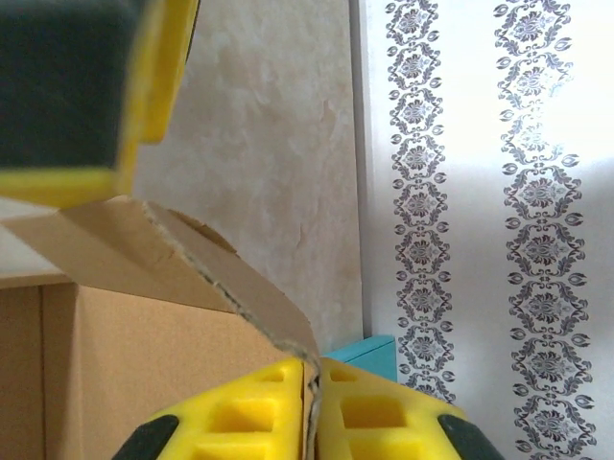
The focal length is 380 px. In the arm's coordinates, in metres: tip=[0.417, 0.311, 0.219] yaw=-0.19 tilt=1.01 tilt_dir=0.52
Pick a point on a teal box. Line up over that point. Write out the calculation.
Teal box: pixel (371, 355)
Spot straight below the gripper: (64, 328)
Error right in the picture: about 0.330 m
Error up in the picture: about -0.060 m
Picture right, in the arm's axes = (cos(yaw), sin(yaw)) = (cos(-0.19), sin(-0.19)) = (0.982, -0.189)
Picture up, in the arm's axes = (-sin(yaw), cos(yaw)) = (0.189, 0.982)
Move = error right * picture right + error up * picture up = 0.330 * (0.982, -0.189) + (-0.060) * (0.189, 0.982) = (0.313, -0.121) m
New position = tip + move = (0.417, 0.311) + (0.313, -0.121) = (0.730, 0.190) m
Length of the move = sqrt(0.313^2 + (-0.121)^2) = 0.336 m
Lined up to begin with (within 0.02 m)? 0.336 >= 0.02, so no
